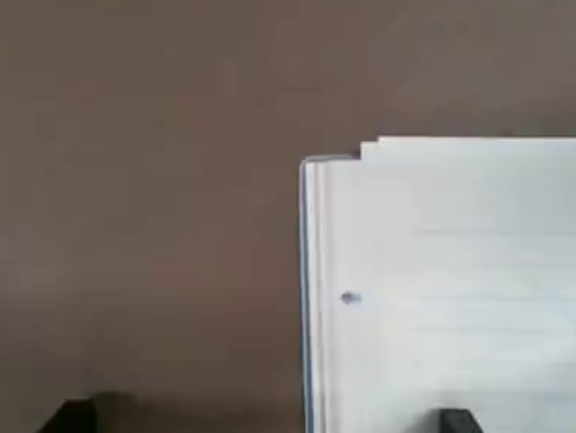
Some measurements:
How far is the surface at (555, 85) located from the surface at (368, 275)?
A. 67 millimetres B. 37 millimetres
-> A
What depth does the camera see the surface at (108, 356) at?
A. 326 millimetres B. 222 millimetres C. 151 millimetres
-> C
Distance of the surface at (82, 69) from the lens?
A. 269 millimetres B. 152 millimetres
-> B
What distance is there between the surface at (108, 356) and the surface at (216, 347)?
A. 110 millimetres B. 219 millimetres C. 28 millimetres D. 55 millimetres
-> C
